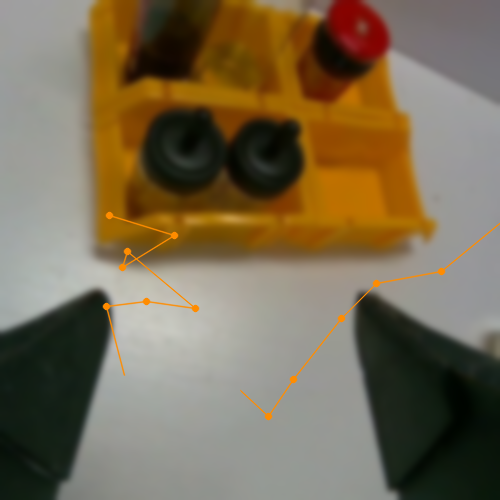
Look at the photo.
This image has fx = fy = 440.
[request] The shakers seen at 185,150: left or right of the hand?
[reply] left
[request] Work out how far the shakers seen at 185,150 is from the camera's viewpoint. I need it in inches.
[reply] 12 inches
